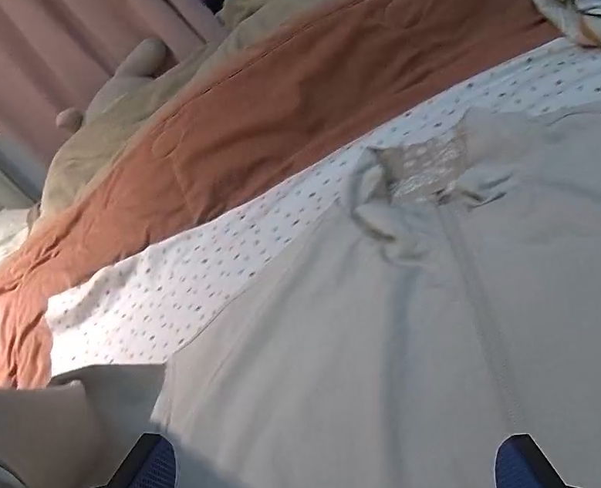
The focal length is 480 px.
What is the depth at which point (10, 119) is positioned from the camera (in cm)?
138.0

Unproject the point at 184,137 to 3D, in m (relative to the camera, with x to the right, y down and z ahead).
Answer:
(-0.180, -0.169, 0.726)

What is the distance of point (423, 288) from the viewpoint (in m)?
0.34

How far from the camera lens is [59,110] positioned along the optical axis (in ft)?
4.59

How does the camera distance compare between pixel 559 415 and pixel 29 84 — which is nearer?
pixel 559 415

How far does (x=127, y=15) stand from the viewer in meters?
1.24

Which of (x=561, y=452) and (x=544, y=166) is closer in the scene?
(x=561, y=452)

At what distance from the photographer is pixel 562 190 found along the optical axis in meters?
0.32

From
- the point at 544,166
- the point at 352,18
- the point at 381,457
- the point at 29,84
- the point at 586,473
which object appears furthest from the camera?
the point at 29,84

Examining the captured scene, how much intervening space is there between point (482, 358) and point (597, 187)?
6.23 inches

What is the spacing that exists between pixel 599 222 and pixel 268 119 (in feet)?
1.66

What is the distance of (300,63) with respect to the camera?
67.8 cm

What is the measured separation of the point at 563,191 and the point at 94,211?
0.72 meters

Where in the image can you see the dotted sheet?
[217, 285]

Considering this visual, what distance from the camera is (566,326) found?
9.42 inches

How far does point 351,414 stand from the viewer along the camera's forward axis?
29.2cm

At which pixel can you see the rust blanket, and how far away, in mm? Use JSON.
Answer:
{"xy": [326, 76], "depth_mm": 673}

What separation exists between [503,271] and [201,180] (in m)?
0.52

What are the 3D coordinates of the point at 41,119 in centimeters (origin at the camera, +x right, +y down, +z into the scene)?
(-85.6, -44.2, 139.9)
